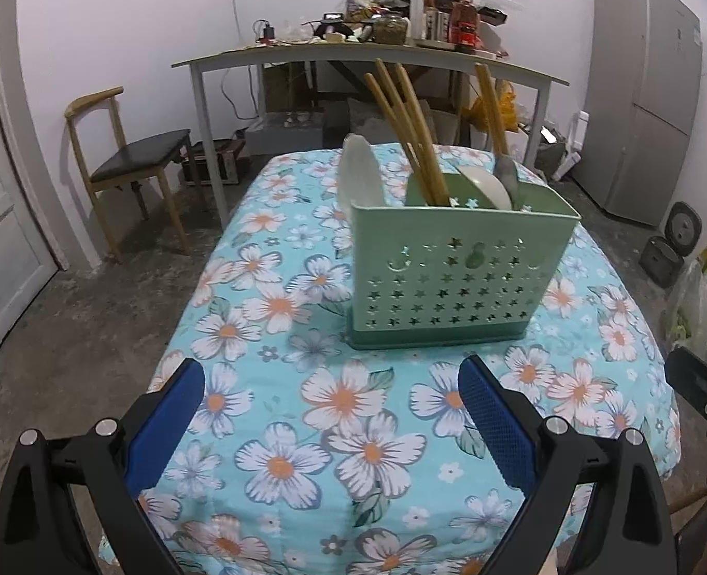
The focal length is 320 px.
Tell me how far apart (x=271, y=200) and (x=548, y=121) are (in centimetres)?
200.7

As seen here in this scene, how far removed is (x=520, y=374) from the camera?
0.856ft

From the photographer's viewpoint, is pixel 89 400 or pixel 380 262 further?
pixel 89 400

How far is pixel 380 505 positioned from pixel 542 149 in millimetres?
2018

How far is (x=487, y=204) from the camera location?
20.0 cm

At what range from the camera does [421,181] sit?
239 millimetres

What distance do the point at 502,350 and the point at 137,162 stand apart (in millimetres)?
1173

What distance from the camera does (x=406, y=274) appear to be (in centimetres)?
23.1

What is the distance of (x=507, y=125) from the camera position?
5.059 feet

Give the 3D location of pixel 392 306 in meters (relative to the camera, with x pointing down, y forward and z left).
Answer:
(0.015, 0.259, -0.032)

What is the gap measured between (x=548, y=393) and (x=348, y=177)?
256 millimetres

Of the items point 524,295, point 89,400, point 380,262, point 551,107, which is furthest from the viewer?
point 551,107

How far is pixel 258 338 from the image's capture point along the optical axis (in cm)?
28.2

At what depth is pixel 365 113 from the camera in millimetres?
1248

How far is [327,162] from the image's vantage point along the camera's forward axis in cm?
56.2

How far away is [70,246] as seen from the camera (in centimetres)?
96.2

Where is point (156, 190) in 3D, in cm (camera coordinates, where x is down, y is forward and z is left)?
(-50.3, 138.2, 102.6)

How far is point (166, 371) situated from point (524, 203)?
36.4cm

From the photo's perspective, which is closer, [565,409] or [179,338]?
[565,409]

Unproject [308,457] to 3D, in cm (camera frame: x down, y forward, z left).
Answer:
(12.5, 20.8, 3.1)

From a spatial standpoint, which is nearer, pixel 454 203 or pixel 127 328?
pixel 454 203

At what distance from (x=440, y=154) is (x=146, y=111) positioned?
4.686ft

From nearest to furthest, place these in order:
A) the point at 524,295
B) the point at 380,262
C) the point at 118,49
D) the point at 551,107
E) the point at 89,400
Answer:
the point at 380,262 < the point at 524,295 < the point at 89,400 < the point at 118,49 < the point at 551,107
